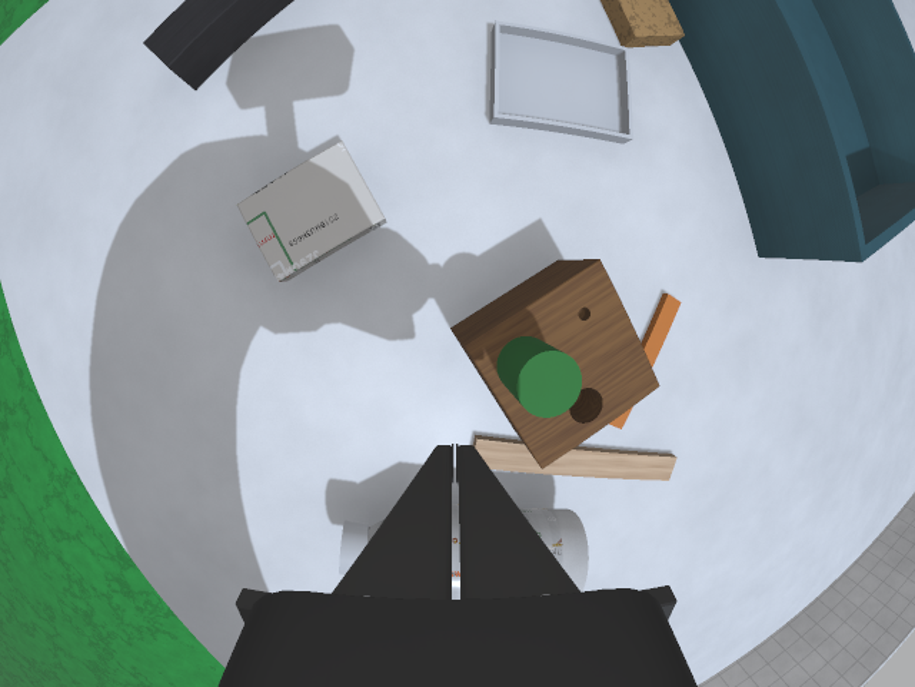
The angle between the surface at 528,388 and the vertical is 90 deg.
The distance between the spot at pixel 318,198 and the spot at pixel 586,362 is 14.1 cm.
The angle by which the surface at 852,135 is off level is 0 deg.
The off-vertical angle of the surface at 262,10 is 0 deg.
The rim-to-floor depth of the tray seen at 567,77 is 0.9 cm.
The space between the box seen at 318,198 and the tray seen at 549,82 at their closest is 7.2 cm.
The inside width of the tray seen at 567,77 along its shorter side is 5.5 cm.
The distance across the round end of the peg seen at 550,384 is 2.4 cm.
